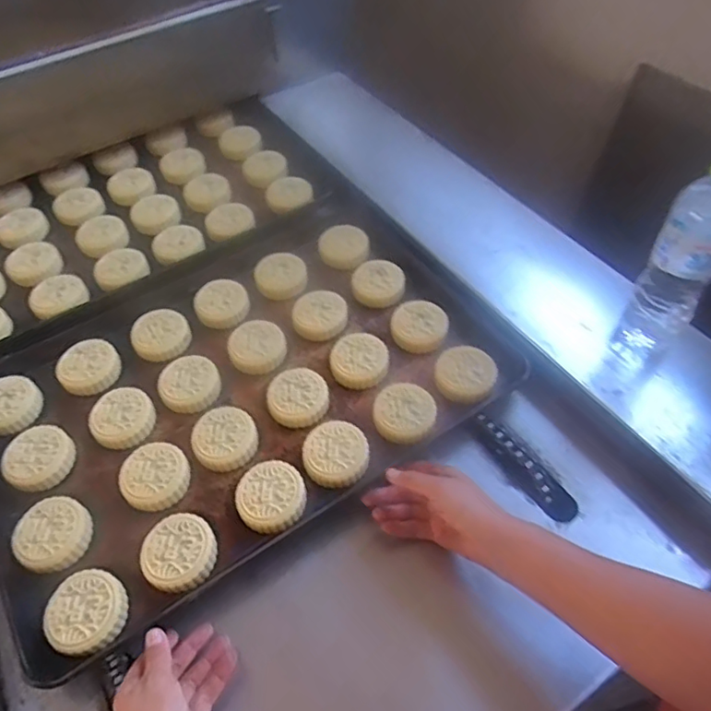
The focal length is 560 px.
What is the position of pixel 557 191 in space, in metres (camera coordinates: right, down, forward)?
(0.567, -0.460, 1.574)

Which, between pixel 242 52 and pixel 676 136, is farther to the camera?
pixel 676 136

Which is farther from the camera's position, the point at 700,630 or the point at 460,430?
the point at 460,430

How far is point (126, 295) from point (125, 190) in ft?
0.722

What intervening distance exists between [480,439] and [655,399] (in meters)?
0.197

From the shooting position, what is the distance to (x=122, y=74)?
90.5cm

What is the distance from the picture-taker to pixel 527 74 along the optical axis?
4.572 feet

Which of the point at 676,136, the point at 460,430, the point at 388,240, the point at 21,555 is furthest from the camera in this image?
the point at 676,136

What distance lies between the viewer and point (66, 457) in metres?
0.629

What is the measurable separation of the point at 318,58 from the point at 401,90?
0.604 m

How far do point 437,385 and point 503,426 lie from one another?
93 millimetres

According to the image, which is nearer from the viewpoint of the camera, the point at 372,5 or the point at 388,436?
the point at 388,436

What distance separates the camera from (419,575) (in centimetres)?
58.0

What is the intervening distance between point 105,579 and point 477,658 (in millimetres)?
367

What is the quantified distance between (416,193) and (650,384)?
0.480 m

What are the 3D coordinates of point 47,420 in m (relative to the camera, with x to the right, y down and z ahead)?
(-0.366, 0.077, 0.668)

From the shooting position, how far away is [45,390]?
71.3cm

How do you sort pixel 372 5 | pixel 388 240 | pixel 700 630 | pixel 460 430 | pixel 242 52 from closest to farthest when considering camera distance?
pixel 700 630, pixel 460 430, pixel 388 240, pixel 242 52, pixel 372 5

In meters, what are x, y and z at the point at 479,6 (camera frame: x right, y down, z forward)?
(0.312, -0.872, 1.408)

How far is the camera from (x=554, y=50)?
51.00 inches

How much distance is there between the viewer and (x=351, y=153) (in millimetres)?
975

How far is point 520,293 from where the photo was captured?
28.31 inches

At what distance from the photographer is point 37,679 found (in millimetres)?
482
